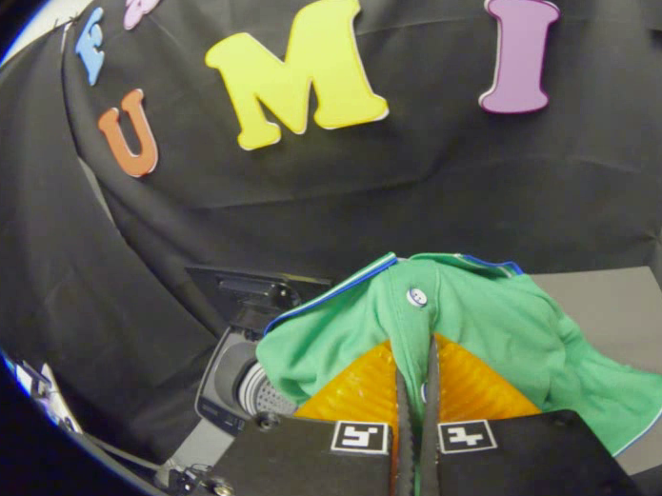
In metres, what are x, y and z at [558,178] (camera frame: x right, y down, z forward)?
(0.484, -0.168, 0.513)

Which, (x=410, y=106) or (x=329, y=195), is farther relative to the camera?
(x=329, y=195)

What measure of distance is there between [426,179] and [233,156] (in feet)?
1.577

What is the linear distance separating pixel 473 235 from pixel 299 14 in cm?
70.4

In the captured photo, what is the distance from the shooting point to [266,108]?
0.594 m

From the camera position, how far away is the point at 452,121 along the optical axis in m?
0.515

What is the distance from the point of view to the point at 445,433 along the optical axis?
66mm

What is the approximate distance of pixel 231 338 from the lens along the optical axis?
688 millimetres

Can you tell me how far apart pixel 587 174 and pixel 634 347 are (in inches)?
17.90

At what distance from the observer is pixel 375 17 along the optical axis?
0.399 meters

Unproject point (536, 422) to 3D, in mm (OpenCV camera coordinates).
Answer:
(51, 60, 58)

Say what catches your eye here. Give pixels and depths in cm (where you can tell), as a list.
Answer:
- shirt (490, 327)
- washing machine (235, 388): 62.3 cm

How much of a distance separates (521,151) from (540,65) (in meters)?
0.220

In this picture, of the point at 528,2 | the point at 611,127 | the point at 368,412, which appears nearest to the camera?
the point at 368,412

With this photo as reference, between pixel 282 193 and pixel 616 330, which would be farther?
pixel 282 193

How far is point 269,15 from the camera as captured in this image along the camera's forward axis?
0.433 metres

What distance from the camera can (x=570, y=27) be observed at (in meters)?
0.276

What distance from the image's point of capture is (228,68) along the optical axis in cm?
53.8
